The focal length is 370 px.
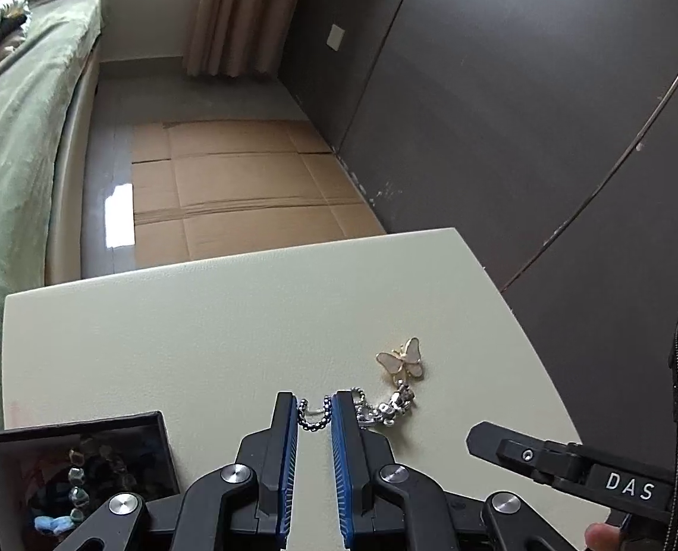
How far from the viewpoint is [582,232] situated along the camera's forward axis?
1.865 ft

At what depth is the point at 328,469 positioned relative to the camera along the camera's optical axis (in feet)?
0.678

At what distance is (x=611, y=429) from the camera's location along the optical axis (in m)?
0.513

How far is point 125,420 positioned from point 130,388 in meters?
0.070

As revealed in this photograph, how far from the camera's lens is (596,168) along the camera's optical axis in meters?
0.519

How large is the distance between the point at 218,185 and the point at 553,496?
1028mm

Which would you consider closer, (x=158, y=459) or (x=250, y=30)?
(x=158, y=459)

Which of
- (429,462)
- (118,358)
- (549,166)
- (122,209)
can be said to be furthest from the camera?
(122,209)

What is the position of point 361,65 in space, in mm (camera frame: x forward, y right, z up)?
(1048, 84, 680)

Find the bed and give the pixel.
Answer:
[11, 144]

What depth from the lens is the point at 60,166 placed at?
0.503m

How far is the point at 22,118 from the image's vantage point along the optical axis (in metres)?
0.318

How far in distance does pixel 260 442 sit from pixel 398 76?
1.050 m

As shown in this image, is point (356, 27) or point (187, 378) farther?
point (356, 27)

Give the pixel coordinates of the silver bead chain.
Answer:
(316, 413)

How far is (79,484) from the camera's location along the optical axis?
112 mm

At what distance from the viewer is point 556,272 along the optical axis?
62.8 centimetres

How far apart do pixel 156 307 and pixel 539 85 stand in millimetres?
750

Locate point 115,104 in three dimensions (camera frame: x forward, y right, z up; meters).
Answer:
(1.113, -0.842, 0.688)
